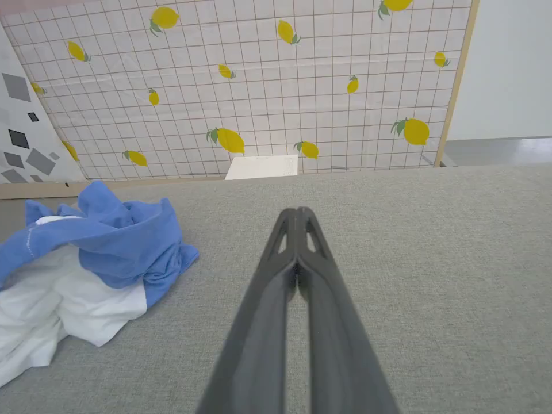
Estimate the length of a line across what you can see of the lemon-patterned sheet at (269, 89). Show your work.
Real size ≈ 126.2 cm
Opposite edges: (33, 89), (451, 89)
Size in pixels = 451 - 33 = 418 px
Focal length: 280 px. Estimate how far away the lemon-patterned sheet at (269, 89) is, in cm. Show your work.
Depth = focal length × real size / size in pixels = 280 × 126.2 / 418 = 84.5 cm
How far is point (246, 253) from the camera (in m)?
0.298
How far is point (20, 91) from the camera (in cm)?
85.0
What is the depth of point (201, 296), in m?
0.259
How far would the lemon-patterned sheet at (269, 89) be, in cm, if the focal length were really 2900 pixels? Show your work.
Depth = focal length × real size / size in pixels = 2900 × 126.2 / 418 = 875.6 cm
